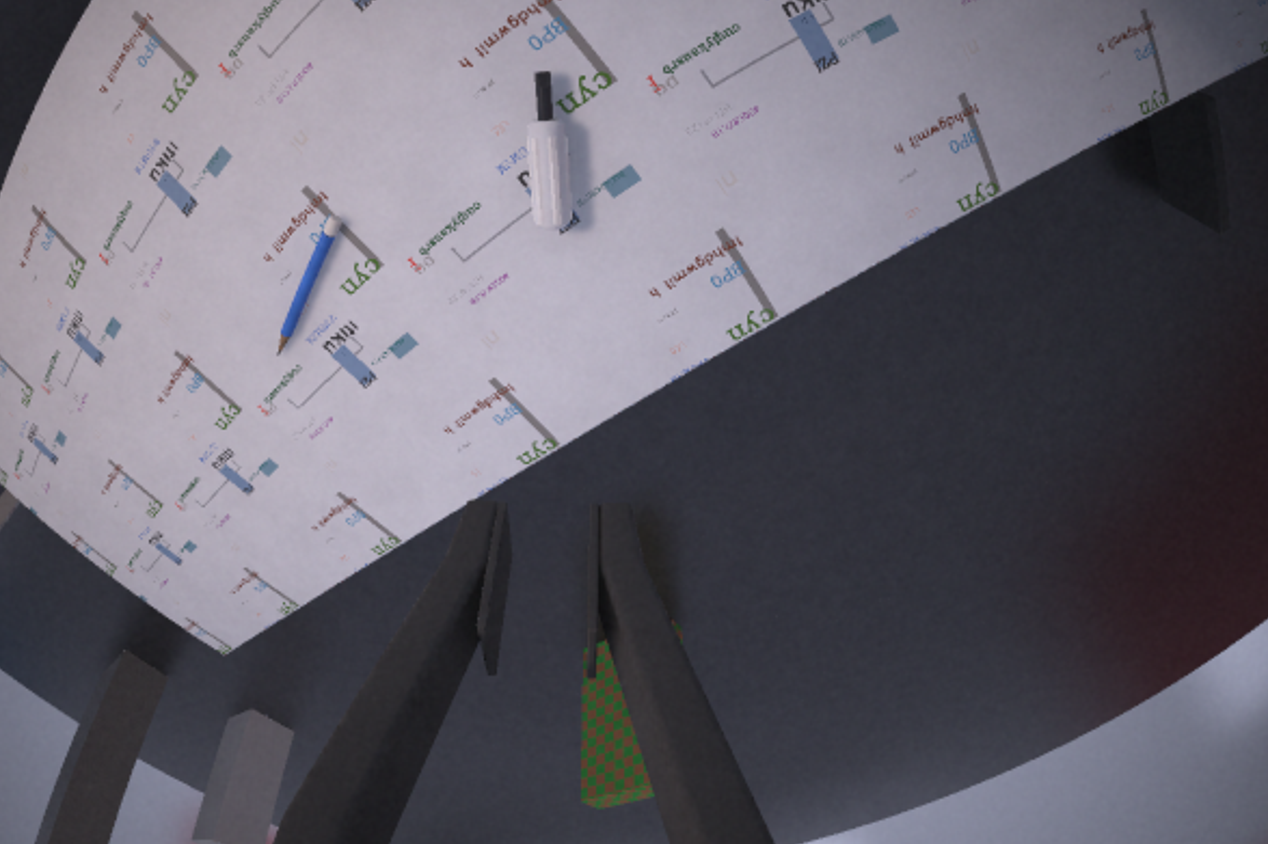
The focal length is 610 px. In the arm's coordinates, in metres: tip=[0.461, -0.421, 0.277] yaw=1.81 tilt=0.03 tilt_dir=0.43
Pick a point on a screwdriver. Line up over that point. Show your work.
Screwdriver: at (549, 162)
Spot straight below the gripper: (580, 193)
Gap right in the picture ≈ -0.019 m
Gap up in the picture ≈ 0.027 m
Picture right, in the arm's axes = (cos(yaw), sin(yaw)) = (cos(1.81), sin(1.81)) = (-0.237, 0.972)
Picture up, in the arm's axes = (-sin(yaw), cos(yaw)) = (-0.972, -0.237)
Move = gap right × picture right + gap up × picture up = -0.019 × (-0.237, 0.972) + 0.027 × (-0.972, -0.237) = (-0.022, -0.025) m
Goal = tip + move = (0.461, -0.421) + (-0.022, -0.025) = (0.439, -0.446) m
Distance to move = √((-0.022)² + (-0.025)²) = 0.033 m
Lined up before the move (within 0.02 m)? 0.033 ≥ 0.02, so no
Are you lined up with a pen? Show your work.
Pen: at (309, 279)
Spot straight below the gripper: (580, 193)
Gap right in the picture ≈ -0.201 m
Gap up in the picture ≈ -0.052 m
Picture right, in the arm's axes = (cos(yaw), sin(yaw)) = (cos(1.81), sin(1.81)) = (-0.237, 0.972)
Picture up, in the arm's axes = (-sin(yaw), cos(yaw)) = (-0.972, -0.237)
Move = gap right × picture right + gap up × picture up = -0.201 × (-0.237, 0.972) + (-0.052) × (-0.972, -0.237) = (0.098, -0.183) m
Goal = tip + move = (0.461, -0.421) + (0.098, -0.183) = (0.559, -0.604) m
Distance to move = √(0.098² + (-0.183)²) = 0.208 m
Lined up (within 0.02 m)? 0.208 ≥ 0.02, so no
